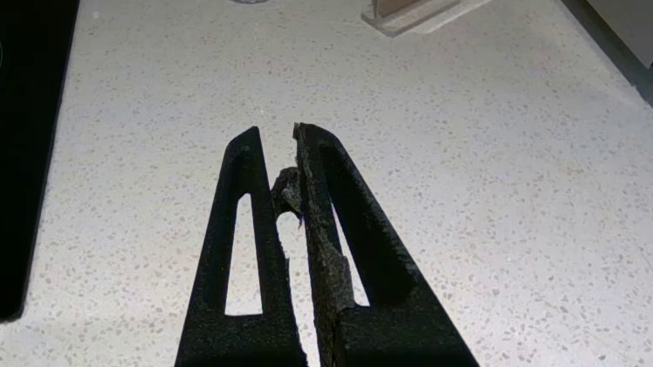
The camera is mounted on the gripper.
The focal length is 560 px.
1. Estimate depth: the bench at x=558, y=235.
392 mm
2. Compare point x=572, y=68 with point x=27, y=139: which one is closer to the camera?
point x=27, y=139
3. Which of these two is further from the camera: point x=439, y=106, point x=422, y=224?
point x=439, y=106
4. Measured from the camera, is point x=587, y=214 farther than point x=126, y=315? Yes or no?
yes
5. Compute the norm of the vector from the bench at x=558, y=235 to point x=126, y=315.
281 mm
